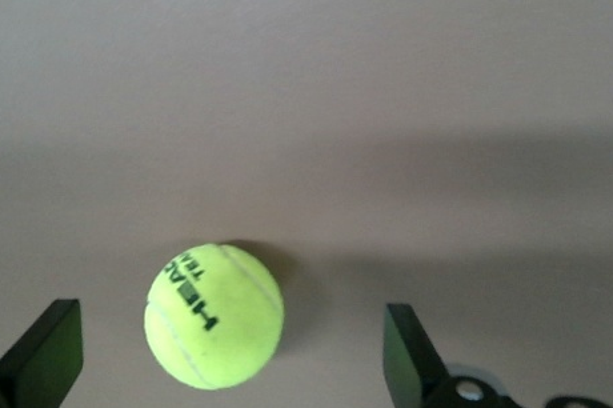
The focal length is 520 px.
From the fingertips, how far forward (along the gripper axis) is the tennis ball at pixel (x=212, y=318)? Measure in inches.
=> 2.8 inches from the fingertips.
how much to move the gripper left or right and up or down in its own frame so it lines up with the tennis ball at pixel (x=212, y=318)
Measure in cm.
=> The gripper should go 1.6 centimetres to the left and 3.7 centimetres down.
